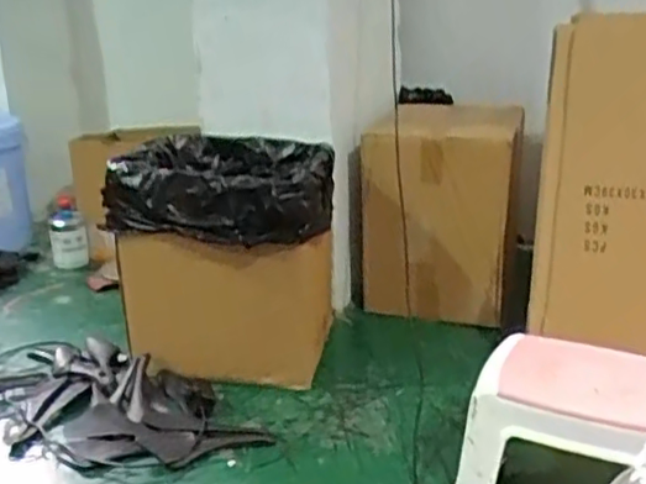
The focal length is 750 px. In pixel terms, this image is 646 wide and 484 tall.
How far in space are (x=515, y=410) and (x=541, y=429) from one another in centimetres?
4.1

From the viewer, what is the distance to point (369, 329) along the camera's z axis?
65.87 inches

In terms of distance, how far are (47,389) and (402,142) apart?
0.888 m

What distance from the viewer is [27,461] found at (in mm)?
1217

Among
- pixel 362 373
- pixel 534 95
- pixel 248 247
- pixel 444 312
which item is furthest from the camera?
pixel 534 95

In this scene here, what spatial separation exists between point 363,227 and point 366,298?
163 millimetres

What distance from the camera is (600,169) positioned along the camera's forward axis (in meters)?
1.394

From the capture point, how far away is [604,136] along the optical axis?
1392 millimetres

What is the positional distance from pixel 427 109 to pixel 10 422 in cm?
118.1

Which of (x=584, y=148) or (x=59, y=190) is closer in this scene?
(x=584, y=148)

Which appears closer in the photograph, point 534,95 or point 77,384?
point 77,384

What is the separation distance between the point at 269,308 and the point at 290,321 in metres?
0.083

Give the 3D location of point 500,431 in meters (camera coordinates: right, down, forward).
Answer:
(0.250, 0.267, 1.063)

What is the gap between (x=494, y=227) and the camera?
5.422ft

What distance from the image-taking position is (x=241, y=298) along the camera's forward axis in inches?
56.30

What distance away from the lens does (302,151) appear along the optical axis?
1662 mm

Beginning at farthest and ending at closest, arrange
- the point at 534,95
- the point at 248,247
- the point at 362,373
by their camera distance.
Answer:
the point at 534,95, the point at 362,373, the point at 248,247

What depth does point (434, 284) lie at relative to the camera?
5.387 ft

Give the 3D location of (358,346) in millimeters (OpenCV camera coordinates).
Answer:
(75, 220, 1584)

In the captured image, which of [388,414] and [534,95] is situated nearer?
[388,414]

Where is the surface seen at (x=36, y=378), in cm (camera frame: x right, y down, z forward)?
(-55.9, 26.6, 144.5)

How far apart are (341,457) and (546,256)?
0.544 meters

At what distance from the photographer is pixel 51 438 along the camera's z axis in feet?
4.158
